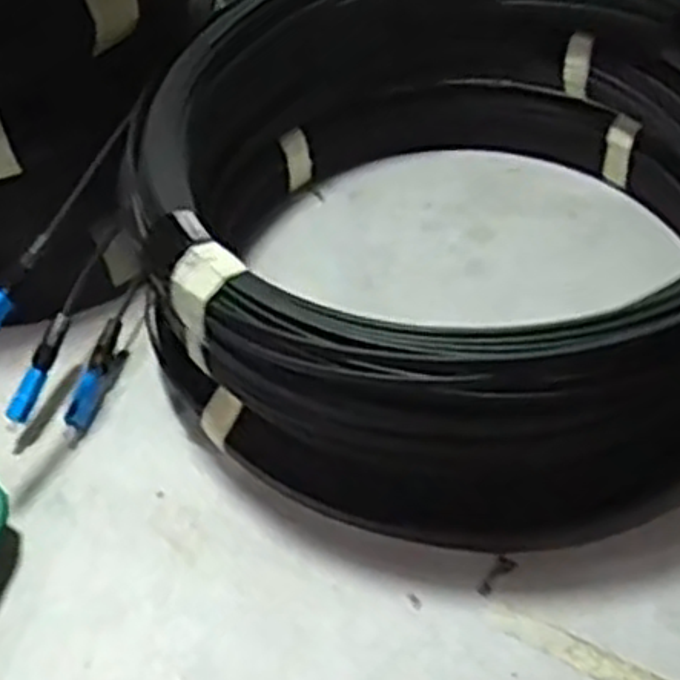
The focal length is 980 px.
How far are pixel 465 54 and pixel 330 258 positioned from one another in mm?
137

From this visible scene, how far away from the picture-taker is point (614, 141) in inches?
20.86

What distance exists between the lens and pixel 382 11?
0.553 meters

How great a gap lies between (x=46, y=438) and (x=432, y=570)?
19.2 cm

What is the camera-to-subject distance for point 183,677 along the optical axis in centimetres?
37.8

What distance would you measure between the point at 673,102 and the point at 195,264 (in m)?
0.259

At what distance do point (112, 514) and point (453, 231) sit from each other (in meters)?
0.237

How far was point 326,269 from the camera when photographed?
52.6cm

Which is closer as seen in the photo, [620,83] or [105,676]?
[105,676]

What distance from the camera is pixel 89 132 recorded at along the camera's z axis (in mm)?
436

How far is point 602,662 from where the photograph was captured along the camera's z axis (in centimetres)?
36.8

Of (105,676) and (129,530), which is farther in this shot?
(129,530)

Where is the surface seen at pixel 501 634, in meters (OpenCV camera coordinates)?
(0.063, 0.116, 0.378)

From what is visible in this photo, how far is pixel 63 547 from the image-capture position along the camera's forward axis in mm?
419

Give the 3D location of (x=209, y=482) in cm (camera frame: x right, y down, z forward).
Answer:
(-5.9, 6.4, 43.6)

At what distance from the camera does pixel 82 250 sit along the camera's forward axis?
1.628ft

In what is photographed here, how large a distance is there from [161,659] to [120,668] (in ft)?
0.054

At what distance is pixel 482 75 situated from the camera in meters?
0.556

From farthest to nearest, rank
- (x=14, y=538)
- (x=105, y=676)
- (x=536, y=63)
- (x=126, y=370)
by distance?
(x=536, y=63) > (x=126, y=370) > (x=14, y=538) > (x=105, y=676)

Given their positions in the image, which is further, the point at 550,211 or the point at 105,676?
the point at 550,211

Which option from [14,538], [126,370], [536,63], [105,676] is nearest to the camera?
[105,676]

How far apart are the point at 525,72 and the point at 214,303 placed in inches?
10.52

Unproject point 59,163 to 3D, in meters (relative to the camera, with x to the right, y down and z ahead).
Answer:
(-0.126, -0.079, 0.443)
